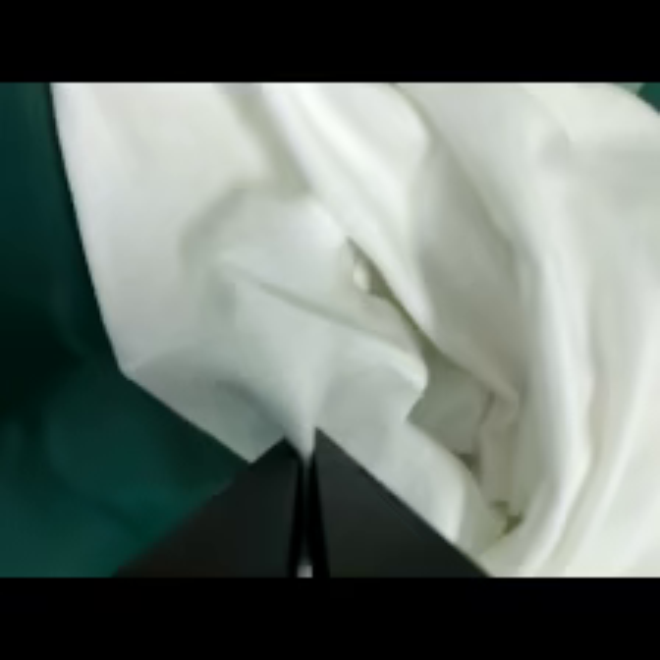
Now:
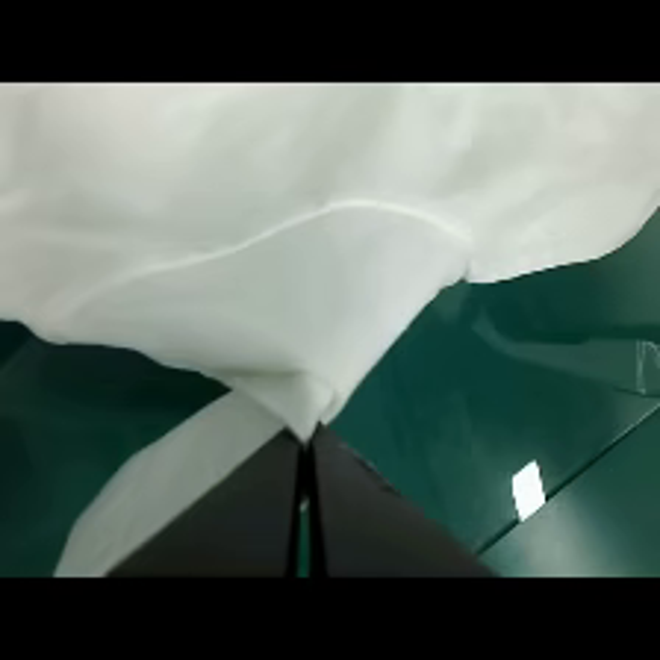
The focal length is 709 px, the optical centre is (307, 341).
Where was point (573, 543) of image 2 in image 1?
out of view
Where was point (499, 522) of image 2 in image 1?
out of view
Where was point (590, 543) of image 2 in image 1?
out of view
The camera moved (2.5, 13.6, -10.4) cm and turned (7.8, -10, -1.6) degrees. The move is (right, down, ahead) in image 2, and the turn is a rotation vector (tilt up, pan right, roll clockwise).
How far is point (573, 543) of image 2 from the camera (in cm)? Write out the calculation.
Match in image 1: out of view, so can't triangulate
Depth by eye ≈ 48.8 cm
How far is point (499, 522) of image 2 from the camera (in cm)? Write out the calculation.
Match in image 1: out of view, so can't triangulate
Depth by eye ≈ 45.2 cm
